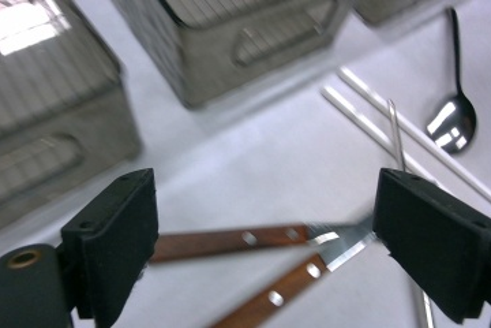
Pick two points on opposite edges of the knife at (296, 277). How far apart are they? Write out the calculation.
True size ~ 1.4 cm
Edge pixels: (290, 269), (305, 288)
Apparent size = sqrt((305 - 290)**2 + (288 - 269)**2) = 24 px
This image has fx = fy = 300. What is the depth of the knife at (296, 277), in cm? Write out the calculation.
Depth = focal length * true size / apparent size = 300 * 1.4 / 24 = 17.5 cm
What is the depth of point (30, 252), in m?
0.063
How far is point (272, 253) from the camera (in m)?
0.184
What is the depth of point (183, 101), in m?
0.211
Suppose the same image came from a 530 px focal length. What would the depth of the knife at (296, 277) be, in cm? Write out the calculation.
Depth = focal length * true size / apparent size = 530 * 1.4 / 24 = 30.9 cm
